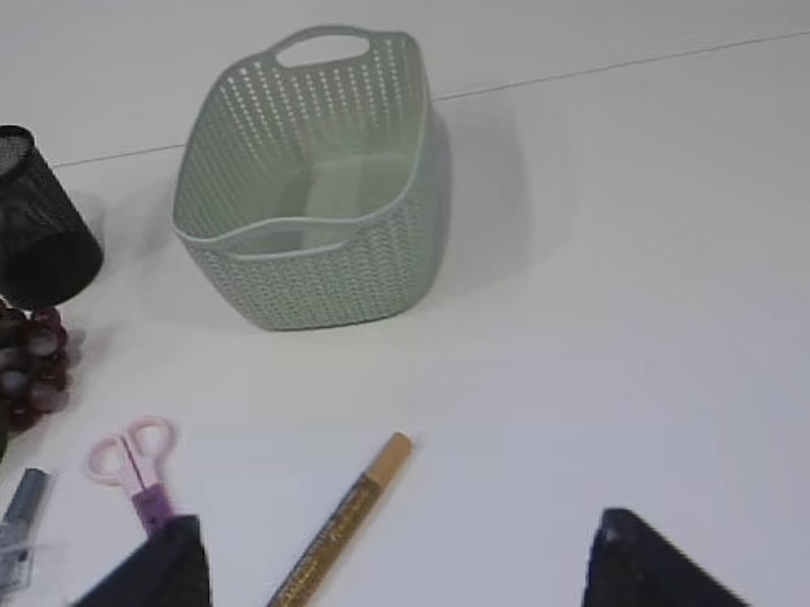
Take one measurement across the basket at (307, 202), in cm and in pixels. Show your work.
True size ~ 15.6 cm
Opposite edges: (176, 185), (433, 170)
Size in the image = sqrt((433 - 176)**2 + (185 - 170)**2) = 257 px
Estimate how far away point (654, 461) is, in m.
0.405
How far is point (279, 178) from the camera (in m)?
0.610
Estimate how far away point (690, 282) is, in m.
0.475
